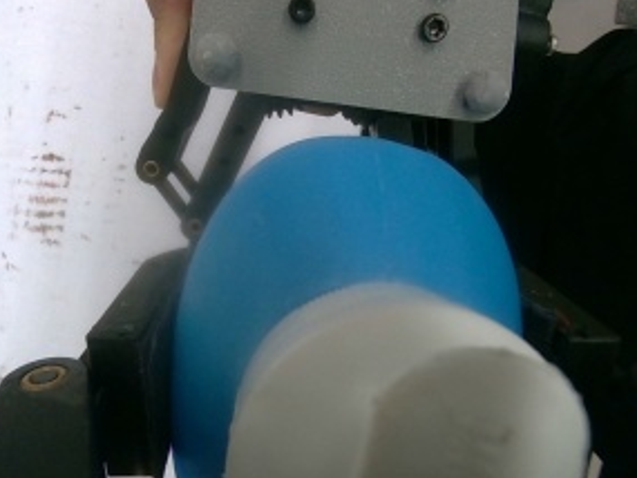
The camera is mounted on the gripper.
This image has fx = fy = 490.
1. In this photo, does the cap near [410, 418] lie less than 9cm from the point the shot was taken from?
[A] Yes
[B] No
[A]
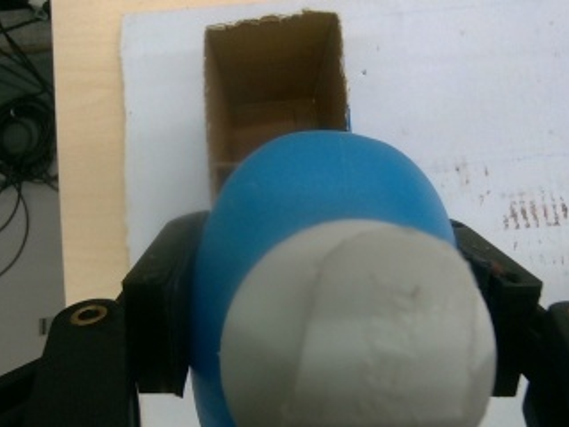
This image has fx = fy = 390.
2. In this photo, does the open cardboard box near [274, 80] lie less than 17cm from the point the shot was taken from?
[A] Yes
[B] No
[B]
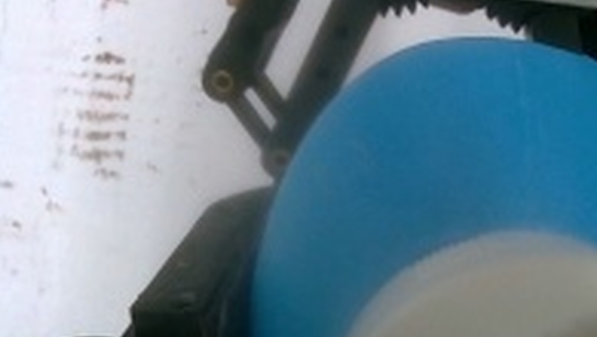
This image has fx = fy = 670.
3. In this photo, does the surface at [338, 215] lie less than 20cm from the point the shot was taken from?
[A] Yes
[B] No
[A]
